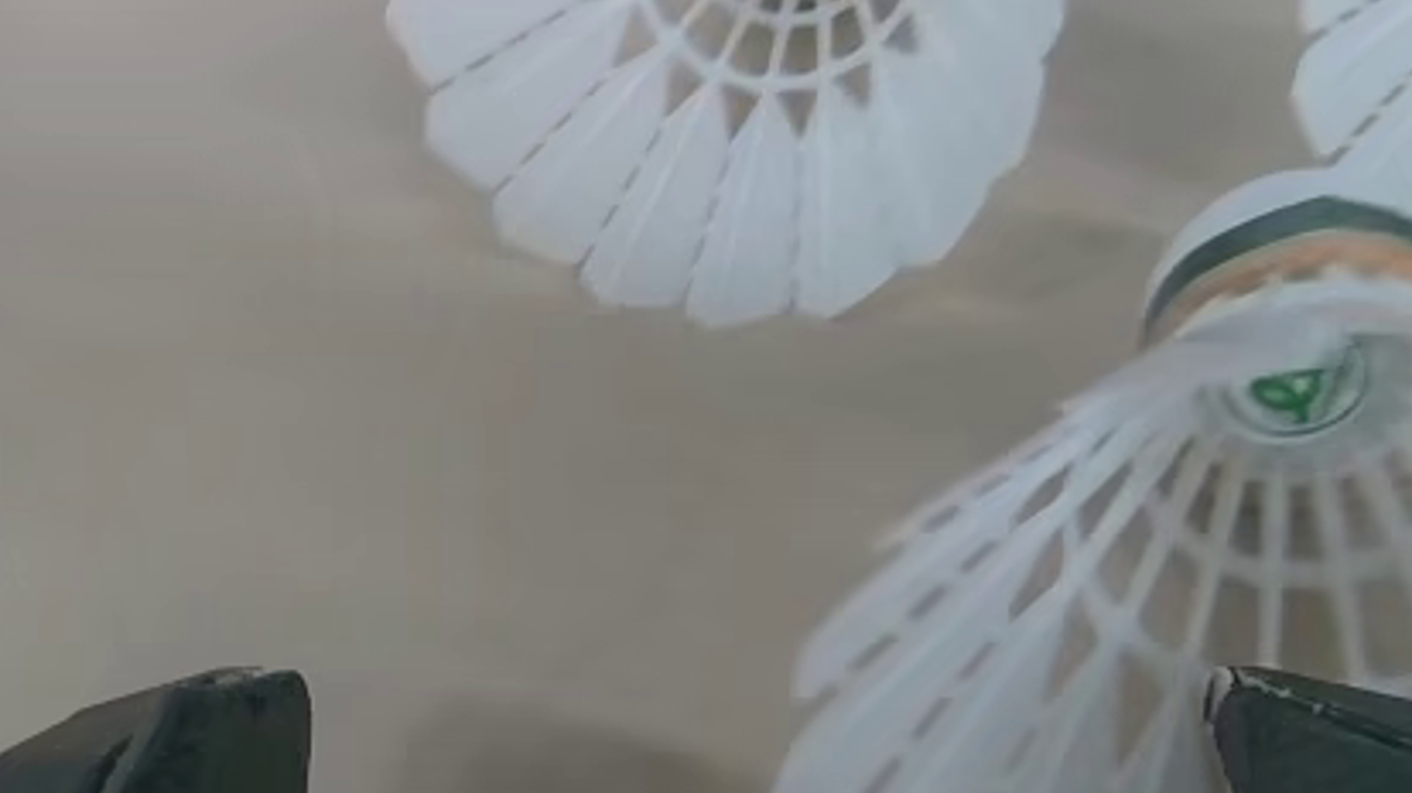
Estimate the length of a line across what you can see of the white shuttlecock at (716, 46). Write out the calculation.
Real span ~ 7.1 cm
Endpoints: (405, 46), (1047, 46)
Span in the image = 1047 - 405 = 642 px
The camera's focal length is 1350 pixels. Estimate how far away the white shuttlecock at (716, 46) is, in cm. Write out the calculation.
Depth = focal length * real span / span in the image = 1350 * 7.1 / 642 = 14.9 cm
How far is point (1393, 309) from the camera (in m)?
0.104
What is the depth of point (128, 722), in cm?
7.7
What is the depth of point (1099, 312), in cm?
14.1
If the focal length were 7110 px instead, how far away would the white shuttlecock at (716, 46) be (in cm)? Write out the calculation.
Depth = focal length * real span / span in the image = 7110 * 7.1 / 642 = 78.6 cm
